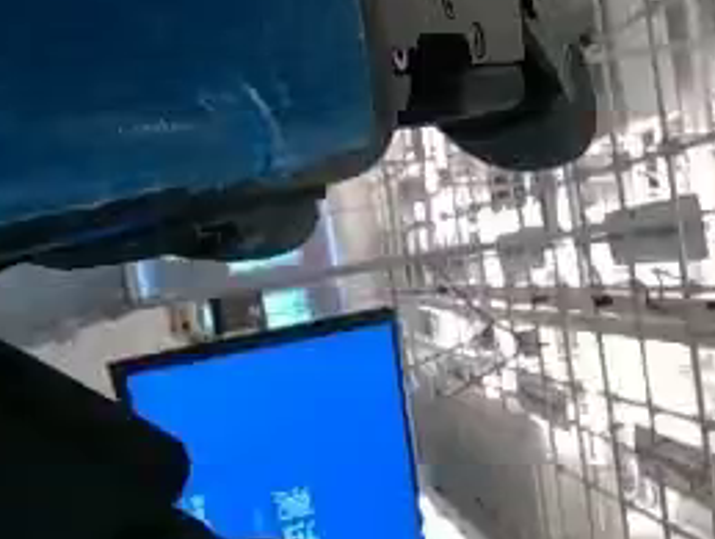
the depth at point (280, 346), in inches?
About 51.6 in
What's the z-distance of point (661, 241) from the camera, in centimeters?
About 465.0 cm
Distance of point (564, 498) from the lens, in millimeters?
About 5581 mm
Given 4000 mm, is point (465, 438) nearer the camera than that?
No
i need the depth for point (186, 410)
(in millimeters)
About 1304 mm
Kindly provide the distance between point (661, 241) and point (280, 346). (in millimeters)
About 3627 mm
